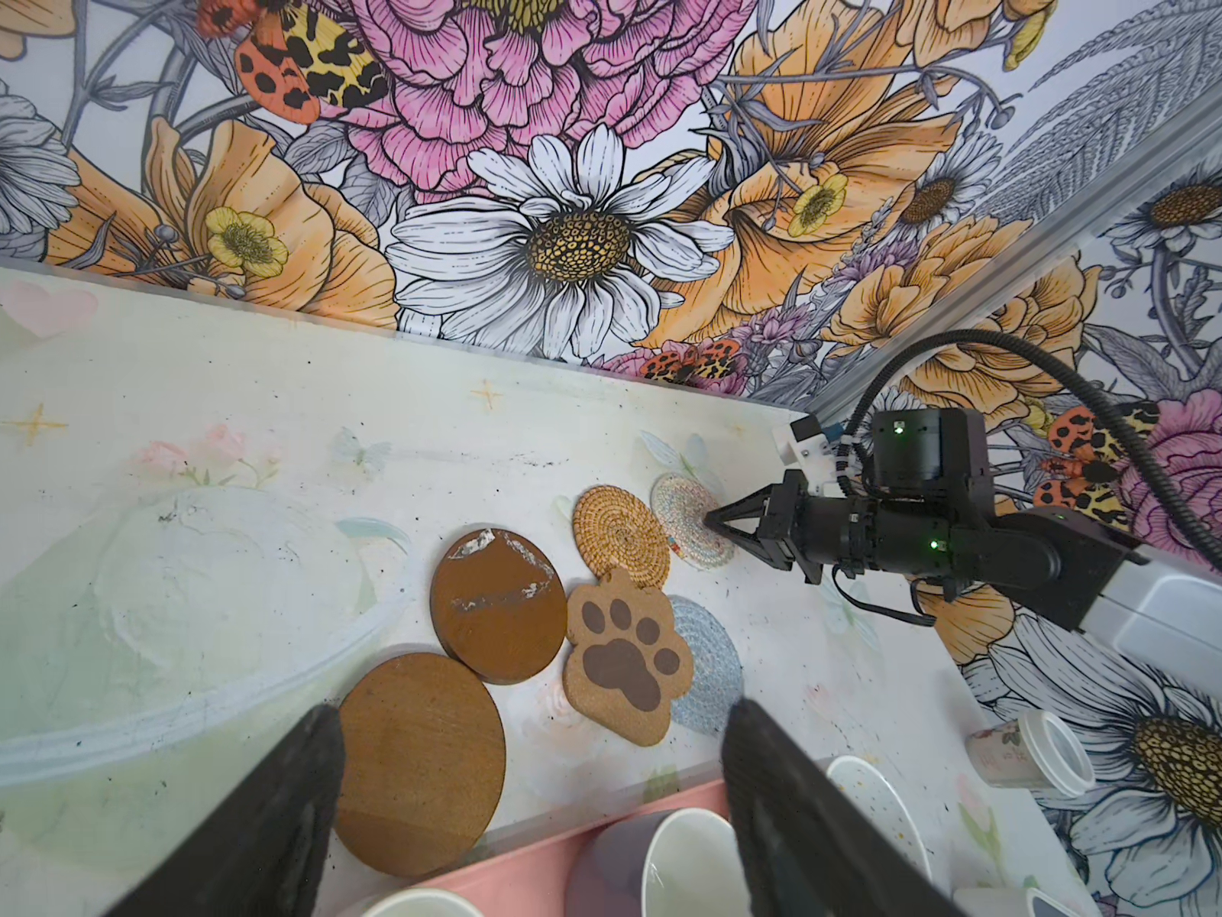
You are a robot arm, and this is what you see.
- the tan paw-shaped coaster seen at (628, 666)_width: 0.115 m
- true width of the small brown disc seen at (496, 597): 0.110 m
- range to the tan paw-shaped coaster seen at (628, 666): 0.412 m
